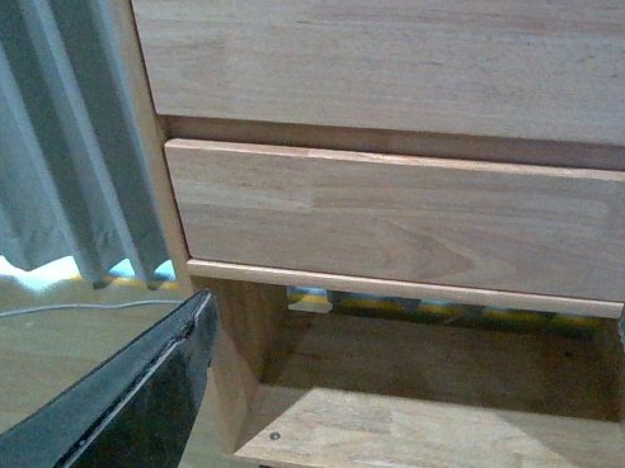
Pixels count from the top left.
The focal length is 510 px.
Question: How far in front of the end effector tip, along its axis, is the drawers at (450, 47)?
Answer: Something like 29.3 cm.

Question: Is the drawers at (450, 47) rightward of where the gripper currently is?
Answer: Yes

